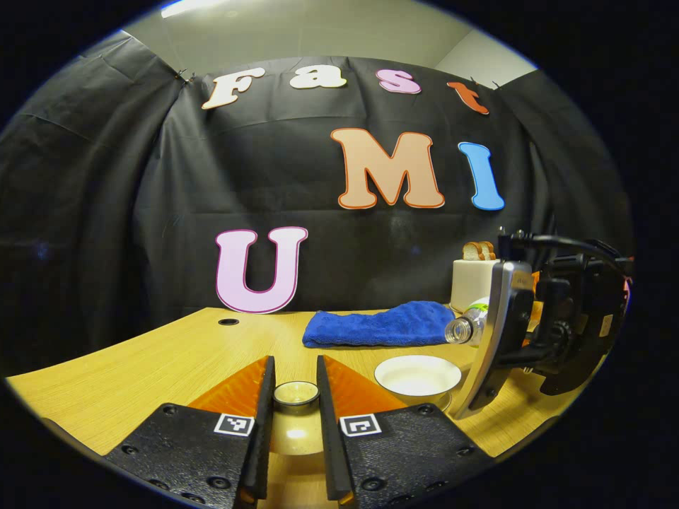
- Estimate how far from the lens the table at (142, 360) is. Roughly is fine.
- Its depth is about 8 inches.
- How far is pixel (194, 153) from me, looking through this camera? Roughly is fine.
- Roughly 24 inches from the viewpoint.
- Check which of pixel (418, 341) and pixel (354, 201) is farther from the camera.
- Pixel (354, 201).
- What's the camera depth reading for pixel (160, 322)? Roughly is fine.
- It's about 20 inches away.
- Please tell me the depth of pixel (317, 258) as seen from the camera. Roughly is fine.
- It's 27 inches away.
